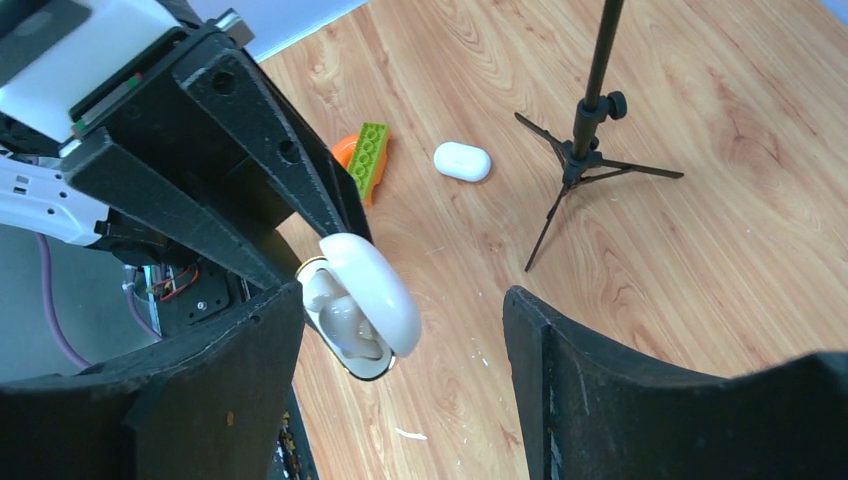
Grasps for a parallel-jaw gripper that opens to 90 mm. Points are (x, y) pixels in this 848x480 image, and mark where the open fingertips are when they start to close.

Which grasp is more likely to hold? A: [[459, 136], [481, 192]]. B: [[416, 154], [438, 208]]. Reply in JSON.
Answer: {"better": "A", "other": "misses"}

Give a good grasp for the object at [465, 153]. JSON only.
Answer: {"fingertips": [[455, 188], [472, 142]]}

